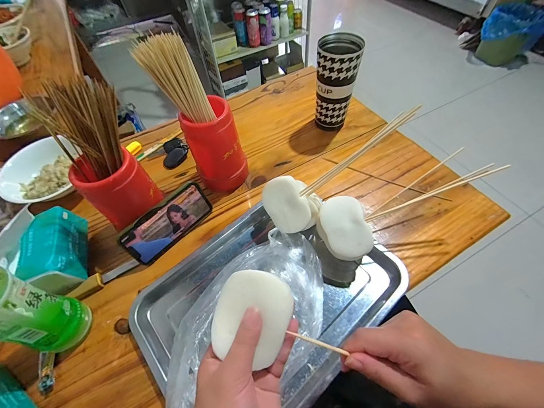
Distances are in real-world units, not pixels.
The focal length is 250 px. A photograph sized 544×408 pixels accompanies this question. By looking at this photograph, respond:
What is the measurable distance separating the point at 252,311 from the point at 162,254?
26.8cm

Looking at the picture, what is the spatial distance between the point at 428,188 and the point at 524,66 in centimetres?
219.9

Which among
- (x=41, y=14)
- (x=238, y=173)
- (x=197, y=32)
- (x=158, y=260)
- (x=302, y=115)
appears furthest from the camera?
(x=197, y=32)

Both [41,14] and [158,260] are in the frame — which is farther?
[41,14]

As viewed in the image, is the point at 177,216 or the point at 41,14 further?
the point at 41,14

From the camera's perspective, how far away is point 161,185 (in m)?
0.507

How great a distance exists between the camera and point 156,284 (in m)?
0.382

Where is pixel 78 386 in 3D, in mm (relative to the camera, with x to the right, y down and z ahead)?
(-253, 238, 328)

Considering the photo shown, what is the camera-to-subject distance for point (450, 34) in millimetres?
2089

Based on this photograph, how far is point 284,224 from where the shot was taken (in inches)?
14.95

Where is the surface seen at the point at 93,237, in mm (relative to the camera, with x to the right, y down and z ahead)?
(-324, 60, 456)

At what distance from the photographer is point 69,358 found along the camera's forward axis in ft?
1.140

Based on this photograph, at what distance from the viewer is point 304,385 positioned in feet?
1.032

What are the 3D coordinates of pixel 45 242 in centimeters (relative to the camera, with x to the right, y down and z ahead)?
(-32.9, 5.6, 36.5)

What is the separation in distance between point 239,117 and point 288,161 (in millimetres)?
187

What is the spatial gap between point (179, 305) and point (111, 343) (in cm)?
10.0

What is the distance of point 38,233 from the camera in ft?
1.222

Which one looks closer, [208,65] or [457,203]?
[457,203]

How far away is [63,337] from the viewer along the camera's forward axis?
1.063ft

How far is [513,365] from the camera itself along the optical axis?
0.770ft

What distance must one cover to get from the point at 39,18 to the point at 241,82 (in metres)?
0.901

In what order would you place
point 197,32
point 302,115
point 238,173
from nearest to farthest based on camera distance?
1. point 238,173
2. point 302,115
3. point 197,32

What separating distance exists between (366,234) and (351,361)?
166 mm
